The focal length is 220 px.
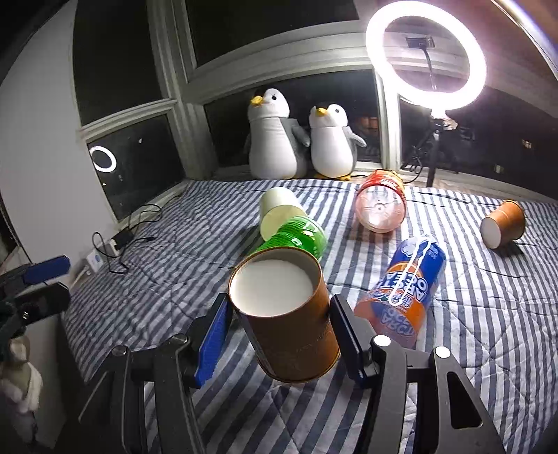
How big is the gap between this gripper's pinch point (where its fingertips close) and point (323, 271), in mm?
168

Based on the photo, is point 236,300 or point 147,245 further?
point 147,245

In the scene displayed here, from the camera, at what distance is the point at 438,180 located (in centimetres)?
45.0

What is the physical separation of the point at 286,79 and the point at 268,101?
0.140 metres

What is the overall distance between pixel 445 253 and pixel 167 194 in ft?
2.880

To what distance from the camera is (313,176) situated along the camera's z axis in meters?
0.608

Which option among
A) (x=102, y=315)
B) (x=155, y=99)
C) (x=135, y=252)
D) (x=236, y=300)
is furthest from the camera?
(x=155, y=99)

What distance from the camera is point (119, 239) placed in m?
0.473

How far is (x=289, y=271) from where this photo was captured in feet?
0.396

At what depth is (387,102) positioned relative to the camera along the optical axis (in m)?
0.426

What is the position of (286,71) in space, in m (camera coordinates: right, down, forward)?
(0.019, -0.501, 0.485)

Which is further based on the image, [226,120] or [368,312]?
[226,120]

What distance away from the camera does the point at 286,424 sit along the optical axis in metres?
0.137

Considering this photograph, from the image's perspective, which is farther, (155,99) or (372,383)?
(155,99)

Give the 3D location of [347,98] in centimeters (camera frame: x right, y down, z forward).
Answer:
(19.6, -42.0, 50.5)

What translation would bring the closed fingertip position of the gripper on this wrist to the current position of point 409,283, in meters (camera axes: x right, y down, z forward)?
(0.115, 0.001, 0.037)

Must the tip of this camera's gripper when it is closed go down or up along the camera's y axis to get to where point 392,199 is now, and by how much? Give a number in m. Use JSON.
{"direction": "up", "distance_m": 0.102}

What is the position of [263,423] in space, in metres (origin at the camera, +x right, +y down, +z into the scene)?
(-0.015, 0.160, 0.140)

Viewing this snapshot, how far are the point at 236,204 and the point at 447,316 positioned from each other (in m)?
0.491

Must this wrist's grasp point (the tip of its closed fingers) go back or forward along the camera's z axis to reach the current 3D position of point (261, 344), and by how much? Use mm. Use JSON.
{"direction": "back", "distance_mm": 19}

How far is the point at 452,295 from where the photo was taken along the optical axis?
0.652 feet

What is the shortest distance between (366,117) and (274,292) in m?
0.620

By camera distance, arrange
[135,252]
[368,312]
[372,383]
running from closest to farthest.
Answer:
[372,383] → [368,312] → [135,252]

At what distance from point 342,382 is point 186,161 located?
918 mm

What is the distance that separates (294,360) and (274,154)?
1.802ft

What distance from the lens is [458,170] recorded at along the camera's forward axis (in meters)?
0.461

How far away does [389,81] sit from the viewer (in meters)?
0.342
